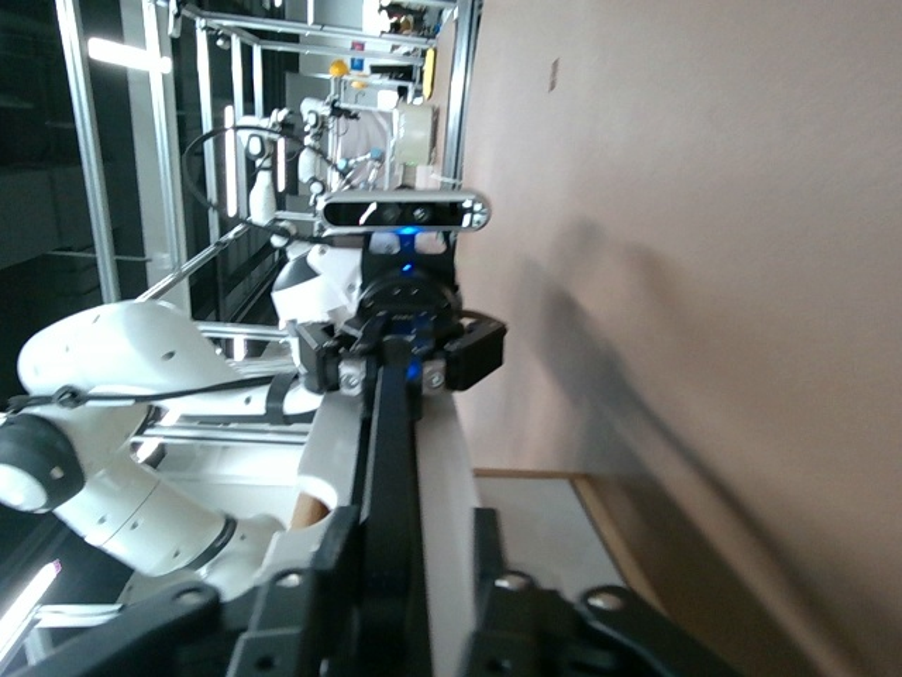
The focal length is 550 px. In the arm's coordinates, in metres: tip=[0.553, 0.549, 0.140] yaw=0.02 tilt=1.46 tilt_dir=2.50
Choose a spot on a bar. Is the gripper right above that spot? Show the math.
Bar: pixel (391, 467)
Spot straight below the gripper: (844, 542)
Gap right in the image: about -0.002 m
Gap up in the image: about 0.022 m
Image right, in the arm's axes = (cos(yaw), sin(yaw)) = (cos(0.02), sin(0.02)) = (1.000, 0.020)
Image up, in the arm's axes = (-sin(yaw), cos(yaw)) = (-0.020, 1.000)
Move = gap right * image right + gap up * image up = -0.002 * (1.000, 0.020) + 0.022 * (-0.020, 1.000) = (-0.002, 0.022) m
New position = tip + move = (0.553, 0.549) + (-0.002, 0.022) = (0.551, 0.571) m
Length of the move = sqrt((-0.002)^2 + 0.022^2) = 0.022 m
Lined up (within 0.02 m)? 0.022 >= 0.02, so no
